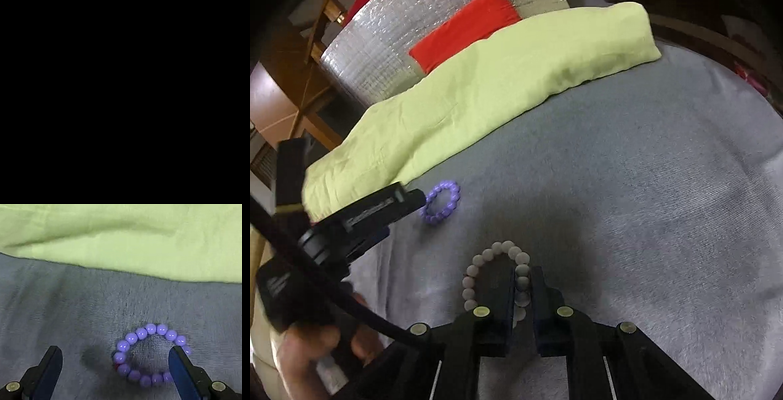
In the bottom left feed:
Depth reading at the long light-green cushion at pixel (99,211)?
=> 16.5cm
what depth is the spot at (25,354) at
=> 13.8cm
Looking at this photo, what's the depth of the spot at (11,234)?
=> 16.5cm
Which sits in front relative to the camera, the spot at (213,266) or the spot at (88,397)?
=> the spot at (88,397)
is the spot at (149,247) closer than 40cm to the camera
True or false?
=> true
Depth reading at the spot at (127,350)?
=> 14.5cm
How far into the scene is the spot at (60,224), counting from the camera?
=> 16.6cm
